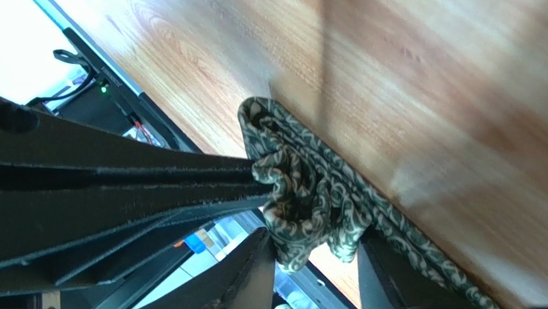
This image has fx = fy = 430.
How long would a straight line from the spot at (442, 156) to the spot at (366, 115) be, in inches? I'd say 0.9 inches.
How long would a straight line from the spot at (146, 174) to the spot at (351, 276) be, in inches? I'd say 6.2 inches.
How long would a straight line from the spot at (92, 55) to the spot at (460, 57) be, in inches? I'd say 19.5 inches.
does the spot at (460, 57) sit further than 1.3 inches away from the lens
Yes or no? yes
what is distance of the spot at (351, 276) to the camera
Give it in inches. That's 9.6 inches.
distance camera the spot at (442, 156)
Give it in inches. I'd estimate 3.5 inches.
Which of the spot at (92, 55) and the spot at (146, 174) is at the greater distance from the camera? The more distant is the spot at (92, 55).
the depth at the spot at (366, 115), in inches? 4.1 inches, roughly.
